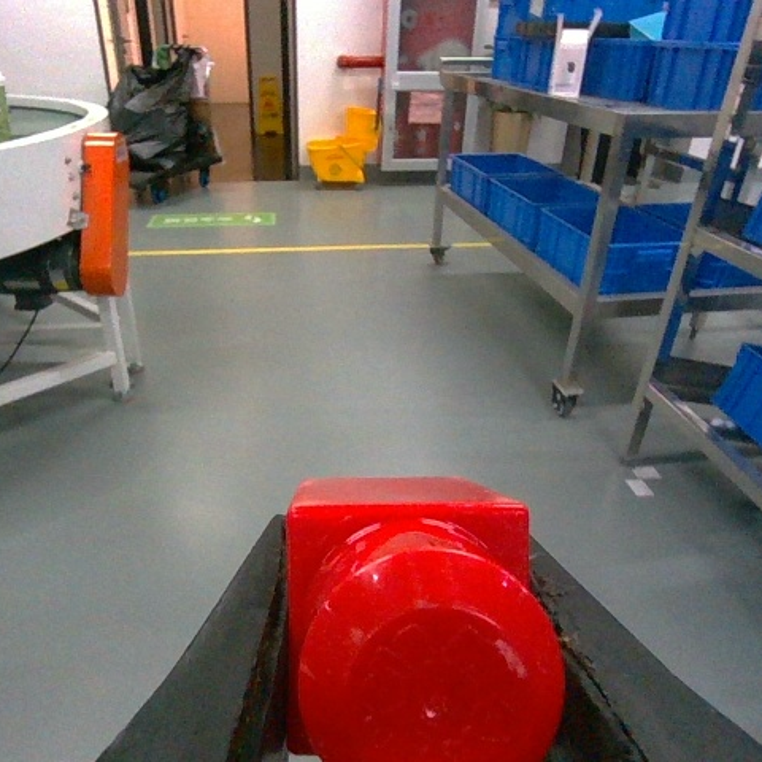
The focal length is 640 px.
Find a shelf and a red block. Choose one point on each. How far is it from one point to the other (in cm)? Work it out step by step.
Shelf: at (580, 278), depth ≈ 194.5 cm
Red block: at (429, 651), depth ≈ 6.4 cm
Gap across the image ≈ 83.9 cm
Depth gap = 194.5 - 6.4 = 188.1 cm
Distance = √(gap across the image² + depth gap²) = √(83.9² + 188.1²) = 206.0 cm
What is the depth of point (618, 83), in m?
2.025
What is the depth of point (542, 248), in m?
2.174
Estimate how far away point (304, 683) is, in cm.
6.5
